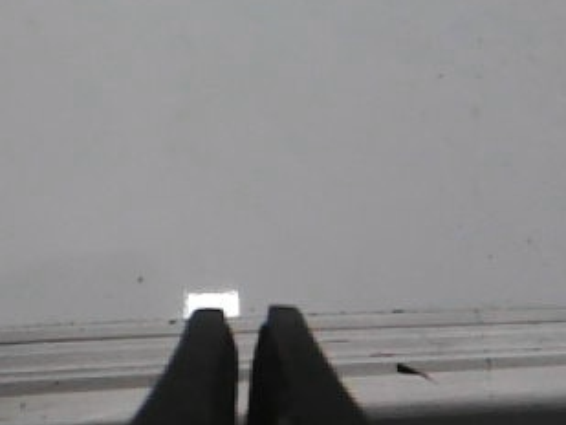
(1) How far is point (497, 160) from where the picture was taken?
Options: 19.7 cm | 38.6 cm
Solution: 19.7 cm
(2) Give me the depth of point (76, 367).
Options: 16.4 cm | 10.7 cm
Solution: 16.4 cm
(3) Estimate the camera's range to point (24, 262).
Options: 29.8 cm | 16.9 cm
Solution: 16.9 cm
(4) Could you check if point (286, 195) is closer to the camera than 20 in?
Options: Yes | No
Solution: Yes
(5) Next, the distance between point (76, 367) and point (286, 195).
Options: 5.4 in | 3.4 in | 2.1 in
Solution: 2.1 in
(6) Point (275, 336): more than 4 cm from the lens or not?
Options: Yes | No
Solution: Yes
